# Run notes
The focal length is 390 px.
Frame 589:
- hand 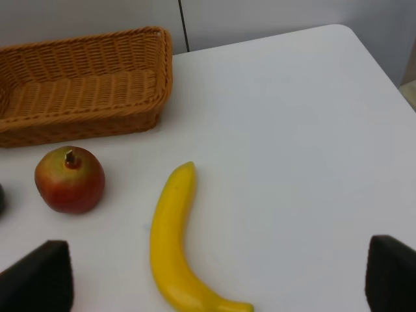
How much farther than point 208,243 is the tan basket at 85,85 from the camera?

213 mm.

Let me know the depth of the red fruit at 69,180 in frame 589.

411 mm.

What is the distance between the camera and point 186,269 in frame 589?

374 mm.

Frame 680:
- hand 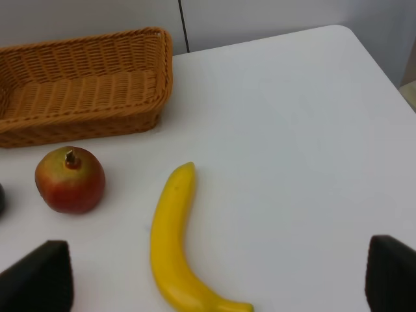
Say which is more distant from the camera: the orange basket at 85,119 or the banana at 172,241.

The orange basket.

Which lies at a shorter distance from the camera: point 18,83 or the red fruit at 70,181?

The red fruit at 70,181.

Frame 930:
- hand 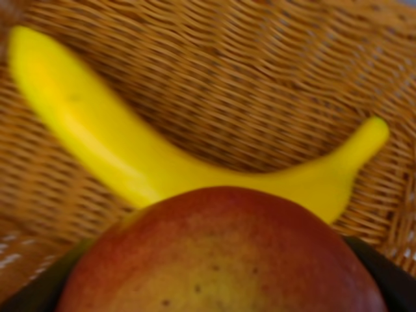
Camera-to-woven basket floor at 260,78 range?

238 mm.

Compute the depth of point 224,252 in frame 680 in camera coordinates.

403 mm.

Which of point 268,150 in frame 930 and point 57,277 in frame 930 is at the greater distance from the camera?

Point 268,150 in frame 930.

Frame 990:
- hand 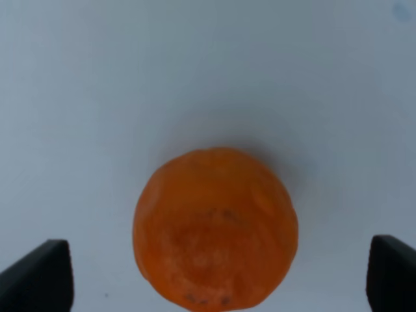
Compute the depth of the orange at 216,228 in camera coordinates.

157 mm.

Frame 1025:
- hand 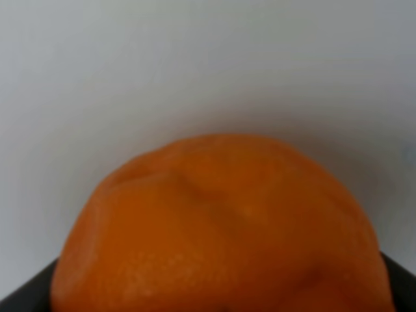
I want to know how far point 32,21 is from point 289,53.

67 mm.

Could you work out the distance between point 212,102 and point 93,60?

33 mm.

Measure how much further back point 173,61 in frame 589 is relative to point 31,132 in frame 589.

138 mm.

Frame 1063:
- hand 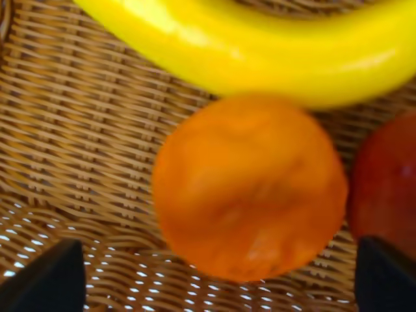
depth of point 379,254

109 mm.

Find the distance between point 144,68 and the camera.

209 mm.

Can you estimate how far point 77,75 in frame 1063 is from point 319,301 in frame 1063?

171 mm.

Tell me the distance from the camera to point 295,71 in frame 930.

228 mm.

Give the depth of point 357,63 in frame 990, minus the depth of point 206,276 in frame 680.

-197 mm.

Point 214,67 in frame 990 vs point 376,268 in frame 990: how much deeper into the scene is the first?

76 mm.

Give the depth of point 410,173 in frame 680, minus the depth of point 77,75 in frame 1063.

230 mm.

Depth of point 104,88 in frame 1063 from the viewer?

209 mm.

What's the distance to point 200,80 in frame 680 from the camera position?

605 mm.

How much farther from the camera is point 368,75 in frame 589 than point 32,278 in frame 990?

468 mm.

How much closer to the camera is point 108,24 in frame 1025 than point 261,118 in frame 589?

430 mm.

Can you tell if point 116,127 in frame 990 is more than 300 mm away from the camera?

No.

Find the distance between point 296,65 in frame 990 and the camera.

191 mm.

